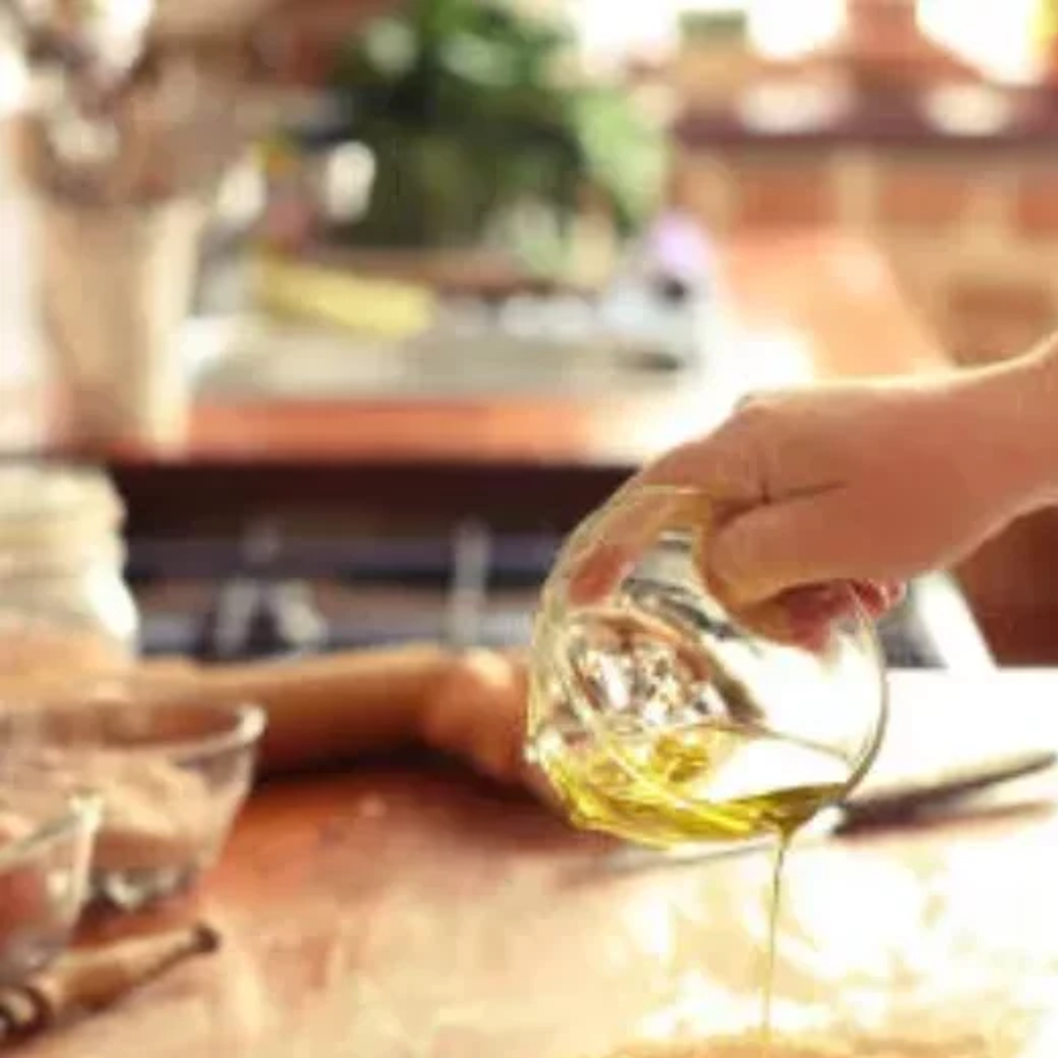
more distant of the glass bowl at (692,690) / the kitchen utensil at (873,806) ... the kitchen utensil
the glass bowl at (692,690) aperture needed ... 11.2 cm
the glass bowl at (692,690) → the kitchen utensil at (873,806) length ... 36.5 cm
